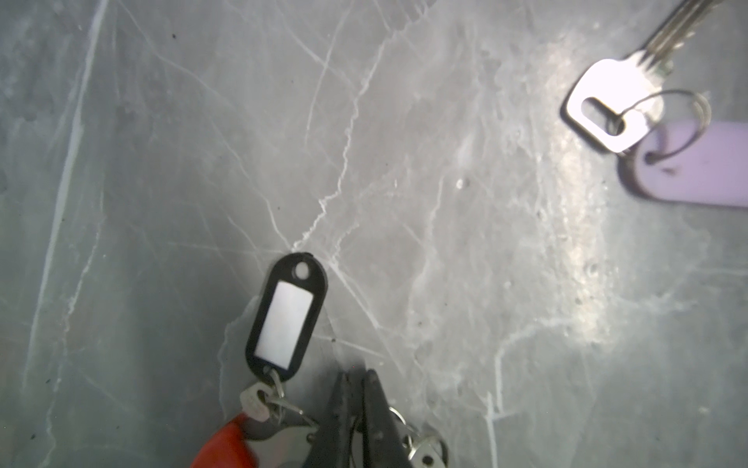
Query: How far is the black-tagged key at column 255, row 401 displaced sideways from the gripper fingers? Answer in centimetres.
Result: left: 4.1 cm
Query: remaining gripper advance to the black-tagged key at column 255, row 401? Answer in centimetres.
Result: around 0.7 cm
